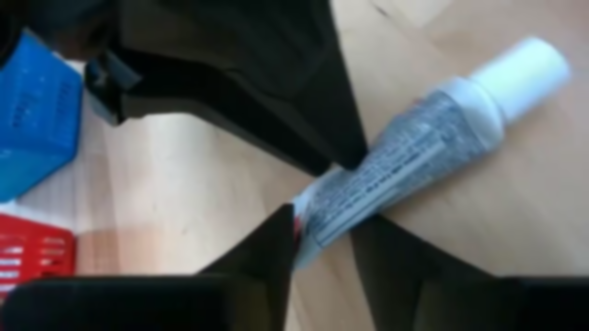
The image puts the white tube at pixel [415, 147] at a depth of 0.091 m.
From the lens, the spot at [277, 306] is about 0.071 m away.
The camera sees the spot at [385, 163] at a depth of 0.095 m.
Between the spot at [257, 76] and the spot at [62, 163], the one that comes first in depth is the spot at [257, 76].
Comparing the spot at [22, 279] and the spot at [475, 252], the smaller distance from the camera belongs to the spot at [475, 252].
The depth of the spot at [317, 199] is 0.108 m.
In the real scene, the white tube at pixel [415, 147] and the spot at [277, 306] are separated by 0.060 m, point to point.
